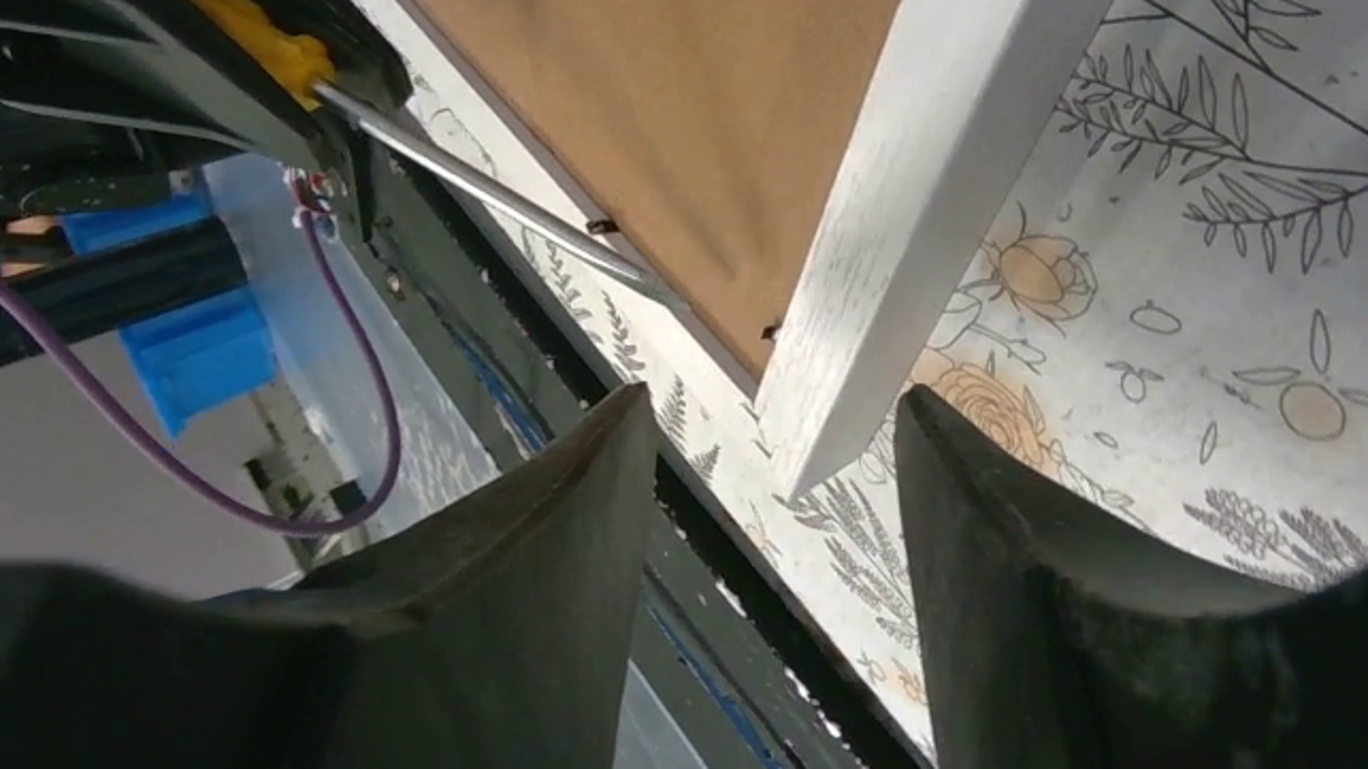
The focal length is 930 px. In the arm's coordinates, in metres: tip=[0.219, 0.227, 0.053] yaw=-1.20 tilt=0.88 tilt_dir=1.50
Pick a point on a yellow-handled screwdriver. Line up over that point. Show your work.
Yellow-handled screwdriver: at (288, 54)
Going straight down, the gripper lands at: (891, 333)
Offset right in the picture ≈ -0.116 m
Offset up in the picture ≈ 0.039 m
Picture right, in the arm's axes = (cos(yaw), sin(yaw)) = (cos(-1.20), sin(-1.20)) = (0.362, -0.932)
Picture up, in the arm's axes = (-sin(yaw), cos(yaw)) = (0.932, 0.362)
Move = offset right · picture right + offset up · picture up = -0.116 · (0.362, -0.932) + 0.039 · (0.932, 0.362) = (-0.006, 0.122) m
Goal = tip + move = (0.219, 0.227) + (-0.006, 0.122) = (0.213, 0.349) m
Length of the move = √((-0.006)² + 0.122²) = 0.122 m
Lined up before moving (within 0.02 m)? 0.122 ≥ 0.02, so no
